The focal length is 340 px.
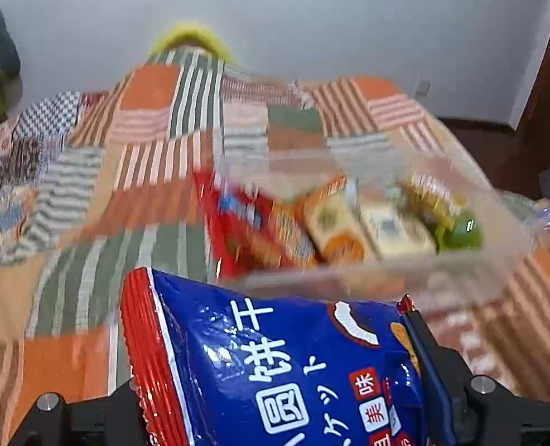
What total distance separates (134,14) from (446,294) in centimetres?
156.7

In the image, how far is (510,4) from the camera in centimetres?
134.2

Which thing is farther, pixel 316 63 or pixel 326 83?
pixel 316 63

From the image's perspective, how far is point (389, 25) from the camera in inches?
56.73

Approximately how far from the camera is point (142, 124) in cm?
61.0

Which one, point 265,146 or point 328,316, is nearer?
point 328,316

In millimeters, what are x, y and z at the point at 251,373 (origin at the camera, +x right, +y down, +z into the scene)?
(-6, 33, 71)

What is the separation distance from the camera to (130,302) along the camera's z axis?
0.080 metres

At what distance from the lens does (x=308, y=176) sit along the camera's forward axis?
32.8cm

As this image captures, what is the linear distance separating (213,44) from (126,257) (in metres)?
1.358

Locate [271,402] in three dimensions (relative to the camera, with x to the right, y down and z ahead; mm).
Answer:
(-2, 39, 67)

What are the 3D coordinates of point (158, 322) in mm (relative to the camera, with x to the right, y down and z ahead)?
(-27, 23, 74)

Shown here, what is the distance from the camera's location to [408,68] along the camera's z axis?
1628mm

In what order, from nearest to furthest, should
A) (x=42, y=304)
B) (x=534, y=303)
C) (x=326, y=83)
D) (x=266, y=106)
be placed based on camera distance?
(x=534, y=303)
(x=42, y=304)
(x=266, y=106)
(x=326, y=83)

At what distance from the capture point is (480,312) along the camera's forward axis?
0.840 feet

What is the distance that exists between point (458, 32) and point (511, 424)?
203.6cm

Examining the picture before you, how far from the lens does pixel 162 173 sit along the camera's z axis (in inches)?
20.98

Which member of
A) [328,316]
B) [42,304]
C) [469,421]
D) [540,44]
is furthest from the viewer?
[540,44]

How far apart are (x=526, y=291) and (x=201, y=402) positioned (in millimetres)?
331

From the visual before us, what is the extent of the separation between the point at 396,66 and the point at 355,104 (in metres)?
1.171

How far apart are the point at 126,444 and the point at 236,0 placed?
5.216 ft

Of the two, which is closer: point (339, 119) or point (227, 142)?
point (227, 142)

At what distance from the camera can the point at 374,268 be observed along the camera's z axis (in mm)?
213
